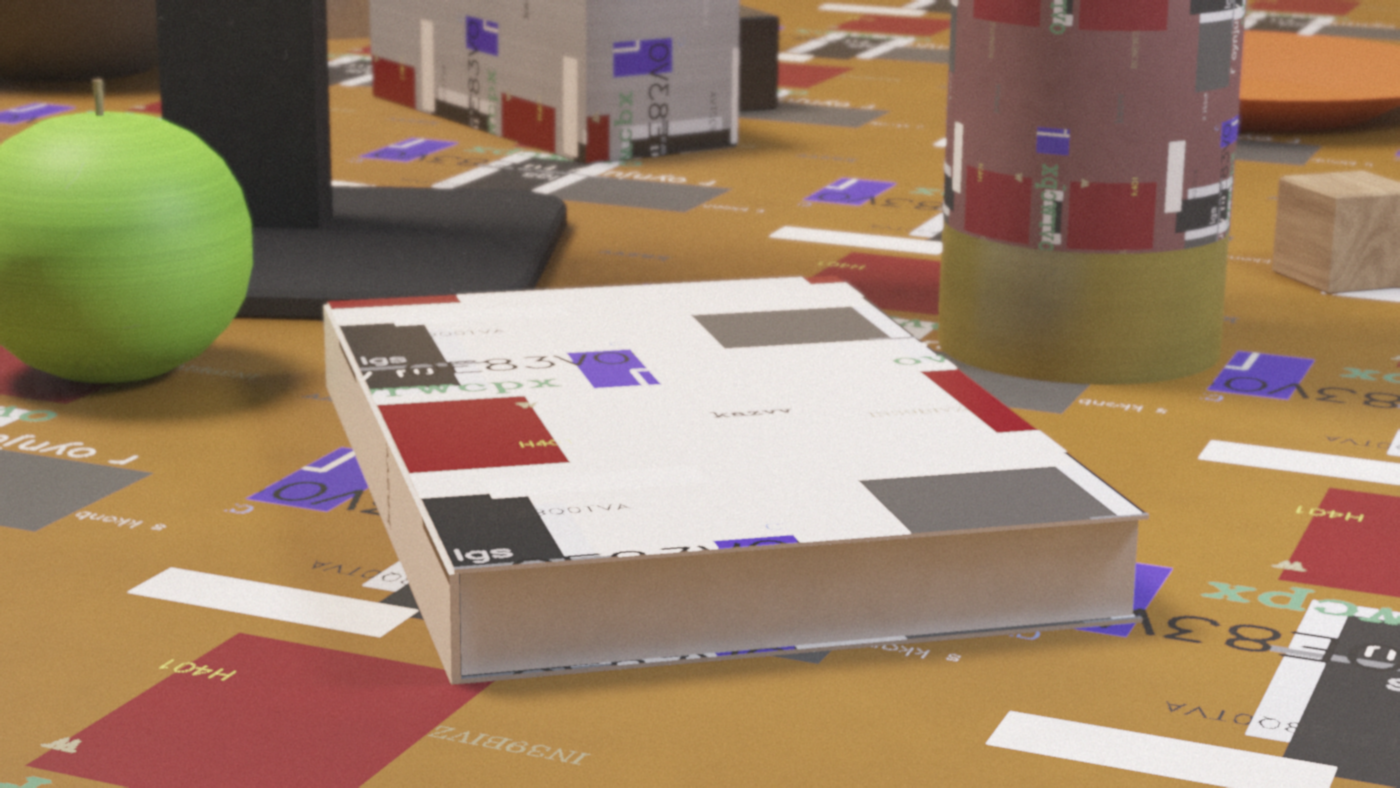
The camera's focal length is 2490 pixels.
the book seen at (707, 479) distance from viewpoint ... 57.0 cm
camera distance the block seen at (1338, 231) minus the spot at pixel (347, 322) ... 14.3 cm
the spot at pixel (668, 405) z distance from camera ... 62.7 cm
